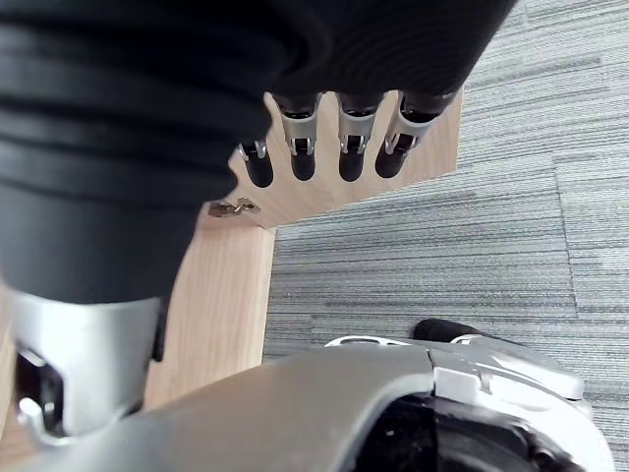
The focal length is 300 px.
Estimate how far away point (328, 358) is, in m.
0.07
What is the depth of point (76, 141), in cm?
4.3
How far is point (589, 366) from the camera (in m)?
0.45
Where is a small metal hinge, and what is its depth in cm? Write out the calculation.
Pixel: (219, 208)
Edges: (208, 211), (254, 204)
Span in pixels = sqrt((254 - 208)^2 + (211 - 204)^2) = 47 px
True span ≈ 9.2 cm
Depth = focal length * true span / span in pixels = 300 * 9.2 / 47 = 58.7 cm
